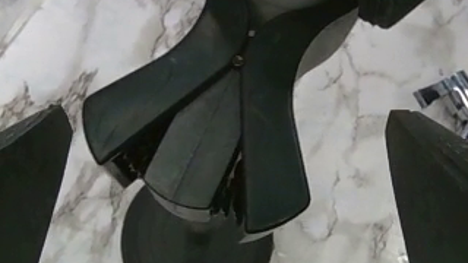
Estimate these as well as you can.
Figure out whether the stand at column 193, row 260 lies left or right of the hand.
left
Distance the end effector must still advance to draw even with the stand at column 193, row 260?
2.6 inches
